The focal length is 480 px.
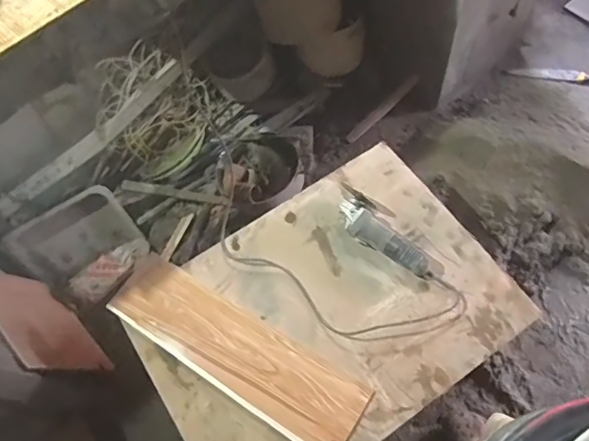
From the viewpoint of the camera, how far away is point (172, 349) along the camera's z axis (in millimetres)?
1101

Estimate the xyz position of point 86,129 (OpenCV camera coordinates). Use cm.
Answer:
(-68.4, -29.8, 166.2)

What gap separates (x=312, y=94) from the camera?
181.7 cm

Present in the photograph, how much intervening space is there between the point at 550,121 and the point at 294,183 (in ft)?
3.238

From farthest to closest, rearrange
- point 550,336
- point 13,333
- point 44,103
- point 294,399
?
point 44,103, point 550,336, point 13,333, point 294,399

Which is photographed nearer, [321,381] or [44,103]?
[321,381]

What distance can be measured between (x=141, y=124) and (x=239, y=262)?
763 mm

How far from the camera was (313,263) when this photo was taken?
1.169m

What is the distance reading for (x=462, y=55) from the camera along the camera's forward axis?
1694 mm

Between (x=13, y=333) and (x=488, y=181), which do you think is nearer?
(x=13, y=333)

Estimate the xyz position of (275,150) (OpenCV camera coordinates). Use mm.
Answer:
(-65, -243, 1704)

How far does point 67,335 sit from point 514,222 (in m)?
1.388

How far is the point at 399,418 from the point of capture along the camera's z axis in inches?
38.87

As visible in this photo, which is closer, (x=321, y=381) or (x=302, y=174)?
(x=321, y=381)

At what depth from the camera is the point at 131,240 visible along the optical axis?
1.716 m

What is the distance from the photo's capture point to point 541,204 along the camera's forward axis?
147.0 cm

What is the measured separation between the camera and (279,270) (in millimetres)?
1172

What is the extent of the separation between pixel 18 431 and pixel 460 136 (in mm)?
1600

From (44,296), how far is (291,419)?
92.1 centimetres

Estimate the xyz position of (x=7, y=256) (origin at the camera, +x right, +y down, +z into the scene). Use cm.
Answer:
(-92.3, 12.0, 162.4)

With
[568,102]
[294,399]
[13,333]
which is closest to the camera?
[294,399]

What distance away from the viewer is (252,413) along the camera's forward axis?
3.344ft

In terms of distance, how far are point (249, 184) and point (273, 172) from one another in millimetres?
86
